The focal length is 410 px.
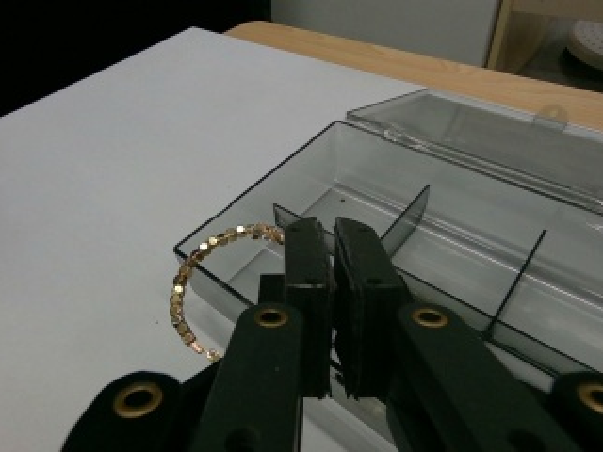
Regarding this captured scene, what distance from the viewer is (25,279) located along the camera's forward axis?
22.9 centimetres

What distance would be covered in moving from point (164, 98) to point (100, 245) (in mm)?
178

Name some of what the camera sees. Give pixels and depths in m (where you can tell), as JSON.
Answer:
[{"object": "box", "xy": [496, 217], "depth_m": 0.205}, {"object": "white table", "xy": [34, 208], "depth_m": 0.274}, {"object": "gold beaded bracelet", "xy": [196, 281]}]

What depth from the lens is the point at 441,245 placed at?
22.0cm

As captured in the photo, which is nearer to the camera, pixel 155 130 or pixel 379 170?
pixel 379 170

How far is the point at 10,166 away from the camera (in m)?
0.313

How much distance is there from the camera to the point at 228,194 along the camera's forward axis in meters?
0.266

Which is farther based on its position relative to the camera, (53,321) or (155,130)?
(155,130)

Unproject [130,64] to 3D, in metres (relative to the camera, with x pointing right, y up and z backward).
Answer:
(-0.182, 0.172, -0.430)

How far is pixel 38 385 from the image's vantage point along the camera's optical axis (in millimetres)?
183

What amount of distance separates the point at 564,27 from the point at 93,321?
2192 mm

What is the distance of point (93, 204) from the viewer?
10.66 inches

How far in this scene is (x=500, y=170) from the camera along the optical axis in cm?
19.4

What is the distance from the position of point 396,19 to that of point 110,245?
1.401m

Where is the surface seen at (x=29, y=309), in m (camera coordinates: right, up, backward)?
(-0.145, -0.045, -0.214)

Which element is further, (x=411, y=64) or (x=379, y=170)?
(x=411, y=64)

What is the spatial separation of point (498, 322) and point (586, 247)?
0.203 feet

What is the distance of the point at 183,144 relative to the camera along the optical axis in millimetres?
312
